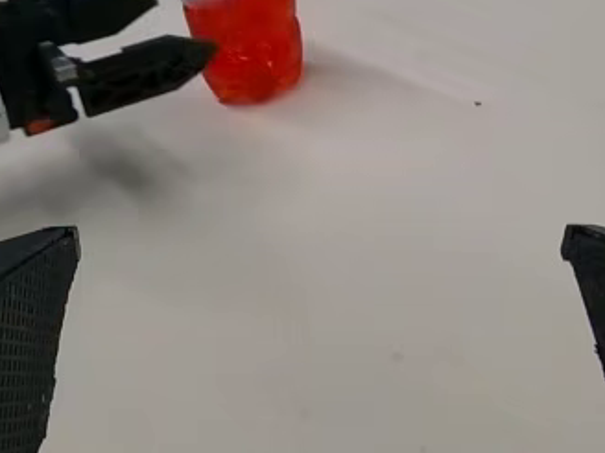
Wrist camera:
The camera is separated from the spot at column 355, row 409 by 10.1 in.
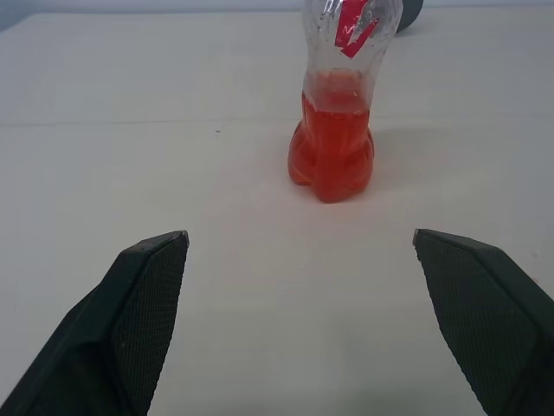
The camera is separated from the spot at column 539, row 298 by 2.5 in.
